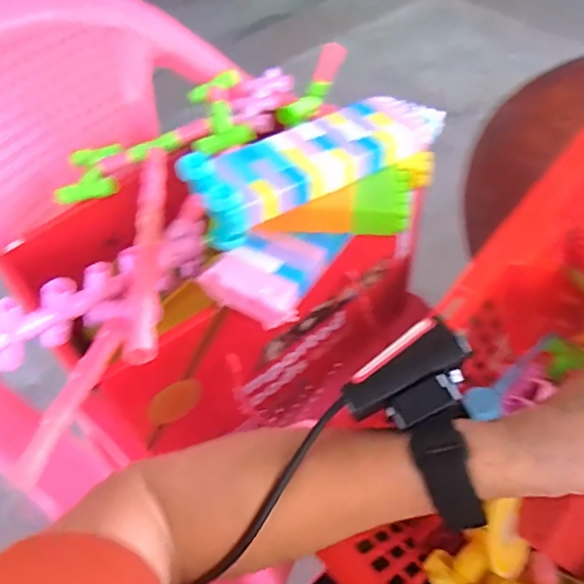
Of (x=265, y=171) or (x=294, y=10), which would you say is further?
(x=294, y=10)

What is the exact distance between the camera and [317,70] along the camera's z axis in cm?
58.7

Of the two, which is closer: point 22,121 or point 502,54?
point 22,121

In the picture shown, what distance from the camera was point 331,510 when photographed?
27.5 cm

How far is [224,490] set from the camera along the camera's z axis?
10.73 inches

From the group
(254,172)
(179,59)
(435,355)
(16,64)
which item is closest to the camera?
(435,355)

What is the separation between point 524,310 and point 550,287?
2.7 centimetres

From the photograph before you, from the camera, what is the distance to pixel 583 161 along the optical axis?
1.111ft

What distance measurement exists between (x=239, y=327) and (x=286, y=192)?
0.452 feet

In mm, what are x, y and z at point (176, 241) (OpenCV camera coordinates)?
(-105, -46, 473)

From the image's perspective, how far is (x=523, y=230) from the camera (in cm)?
34.0

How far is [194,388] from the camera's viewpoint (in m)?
0.476

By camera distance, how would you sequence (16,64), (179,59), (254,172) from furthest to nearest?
(179,59) > (16,64) > (254,172)

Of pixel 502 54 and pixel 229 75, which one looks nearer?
pixel 229 75

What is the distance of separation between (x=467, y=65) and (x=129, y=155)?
162.8 cm

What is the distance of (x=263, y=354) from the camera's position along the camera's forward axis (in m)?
0.506

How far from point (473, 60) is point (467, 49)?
0.144 ft

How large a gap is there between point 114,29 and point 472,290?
1.727 feet

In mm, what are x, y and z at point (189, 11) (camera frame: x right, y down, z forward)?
(-409, -1119, 2073)

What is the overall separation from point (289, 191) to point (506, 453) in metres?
0.239

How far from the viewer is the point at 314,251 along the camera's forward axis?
43.0 cm

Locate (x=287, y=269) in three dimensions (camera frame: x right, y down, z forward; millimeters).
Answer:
(-4, -18, 415)

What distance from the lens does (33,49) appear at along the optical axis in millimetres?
570
